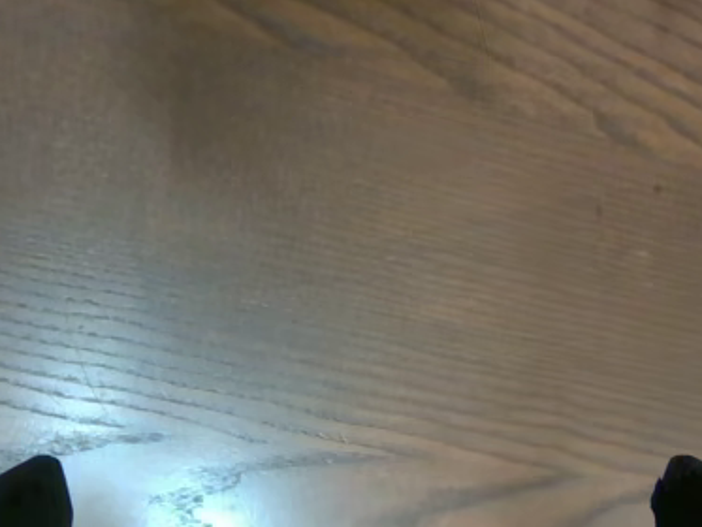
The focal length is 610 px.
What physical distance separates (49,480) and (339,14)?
0.236 metres

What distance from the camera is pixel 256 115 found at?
271mm

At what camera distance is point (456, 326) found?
30.8 cm

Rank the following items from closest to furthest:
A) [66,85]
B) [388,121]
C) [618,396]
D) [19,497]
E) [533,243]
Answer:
[19,497] < [66,85] < [388,121] < [533,243] < [618,396]

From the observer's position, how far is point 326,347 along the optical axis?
0.292 metres

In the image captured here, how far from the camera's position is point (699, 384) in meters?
0.354

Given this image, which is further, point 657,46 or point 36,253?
point 657,46

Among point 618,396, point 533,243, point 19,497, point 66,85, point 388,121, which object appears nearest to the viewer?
point 19,497

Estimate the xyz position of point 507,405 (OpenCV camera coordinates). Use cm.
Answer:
(8.3, 7.6, 32.2)

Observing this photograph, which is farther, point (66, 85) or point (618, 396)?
point (618, 396)

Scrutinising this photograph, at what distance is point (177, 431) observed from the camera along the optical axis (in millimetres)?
279

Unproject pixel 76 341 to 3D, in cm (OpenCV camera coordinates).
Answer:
(-11.8, 3.4, 26.3)

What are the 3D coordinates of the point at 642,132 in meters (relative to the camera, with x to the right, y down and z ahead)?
(0.155, -0.069, 0.323)

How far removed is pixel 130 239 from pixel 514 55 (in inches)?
7.88

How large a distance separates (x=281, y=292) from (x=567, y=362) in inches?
6.35

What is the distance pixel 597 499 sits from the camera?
0.345 metres

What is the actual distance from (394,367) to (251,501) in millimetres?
94

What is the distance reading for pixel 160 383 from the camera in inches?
10.79

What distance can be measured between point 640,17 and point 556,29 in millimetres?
50

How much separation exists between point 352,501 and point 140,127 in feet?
0.671

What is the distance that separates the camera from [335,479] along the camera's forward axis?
302mm

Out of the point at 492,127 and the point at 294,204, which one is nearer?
the point at 294,204

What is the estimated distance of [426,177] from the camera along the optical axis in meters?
0.295
